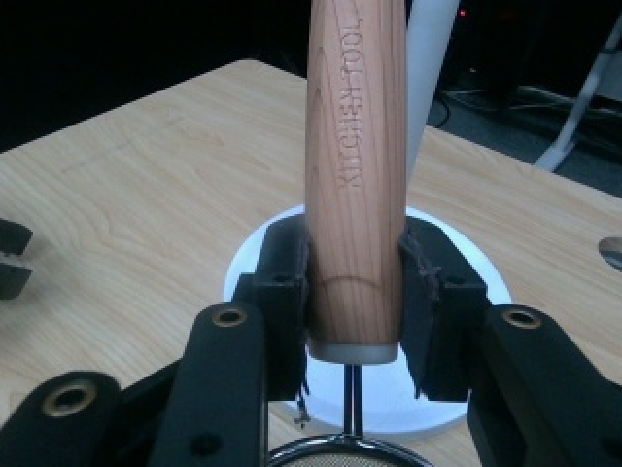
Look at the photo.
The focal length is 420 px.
distance camera to the point at (x=131, y=232): 36 cm
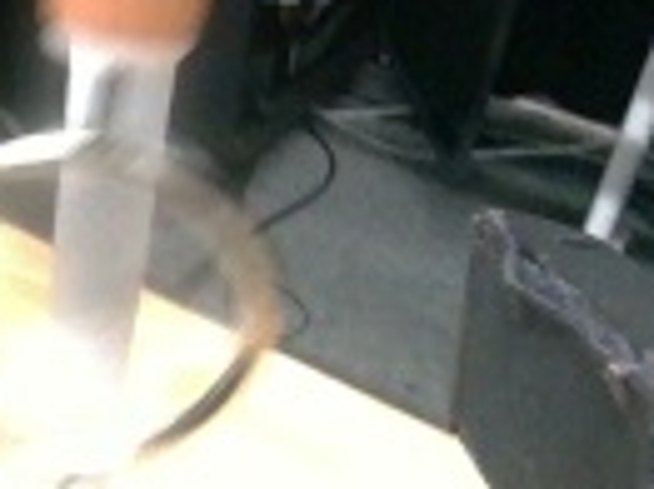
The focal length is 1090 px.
distance camera to the point at (x=312, y=406): 54 cm
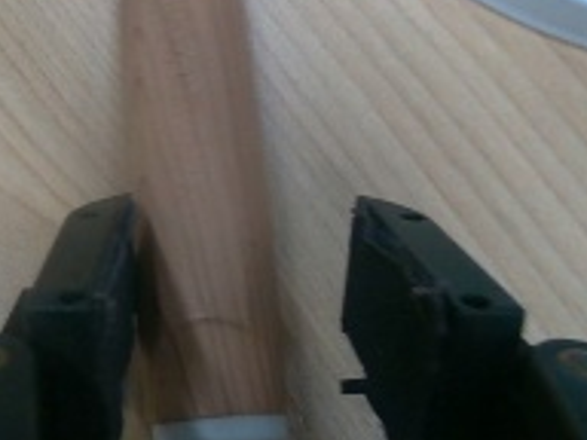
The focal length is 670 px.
distance camera to the point at (x=114, y=224): 9 cm
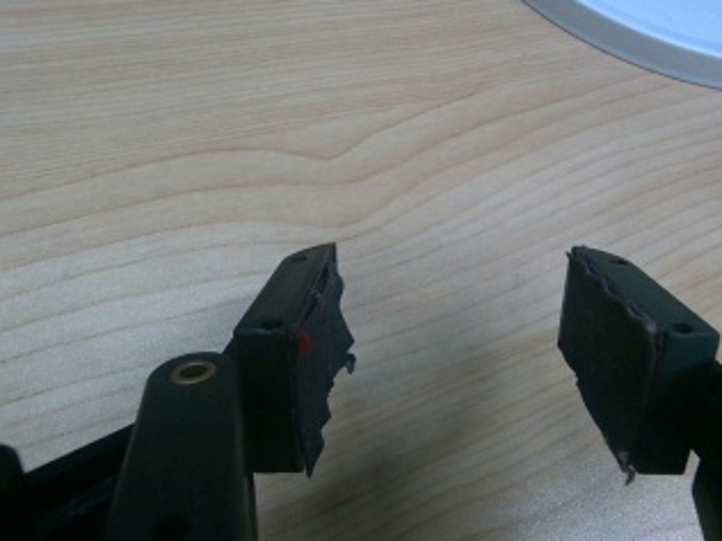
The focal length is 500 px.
distance camera to the point at (x=83, y=457): 7 cm
